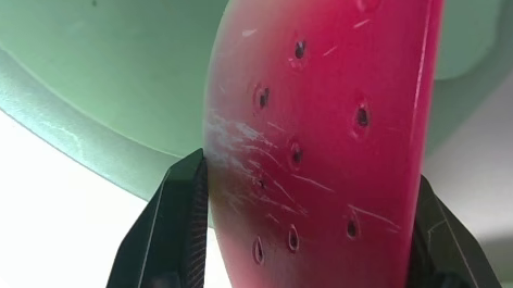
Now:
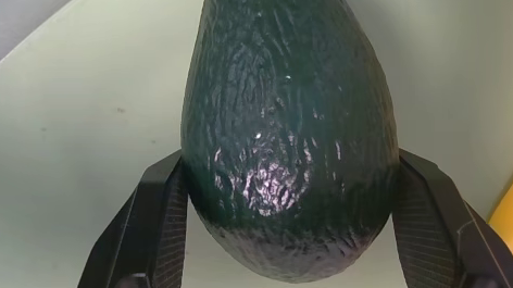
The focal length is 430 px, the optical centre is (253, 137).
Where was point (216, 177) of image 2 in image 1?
moved
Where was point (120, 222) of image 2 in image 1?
on the gripper
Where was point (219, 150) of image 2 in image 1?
moved
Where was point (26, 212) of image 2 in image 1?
out of view
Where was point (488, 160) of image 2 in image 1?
out of view
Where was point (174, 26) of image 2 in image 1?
out of view
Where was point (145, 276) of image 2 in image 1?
on the gripper
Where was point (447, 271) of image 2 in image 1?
on the gripper
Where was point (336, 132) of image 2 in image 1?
moved
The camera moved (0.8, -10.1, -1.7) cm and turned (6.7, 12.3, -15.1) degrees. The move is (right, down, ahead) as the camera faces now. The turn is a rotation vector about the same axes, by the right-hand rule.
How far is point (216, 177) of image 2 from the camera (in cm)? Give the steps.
In image 1: it moved, so can't triangulate
Depth by eye ≈ 10.1 cm
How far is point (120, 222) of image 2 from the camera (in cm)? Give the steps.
In image 1: it moves with the camera, so can't triangulate
Depth by eye ≈ 9.1 cm
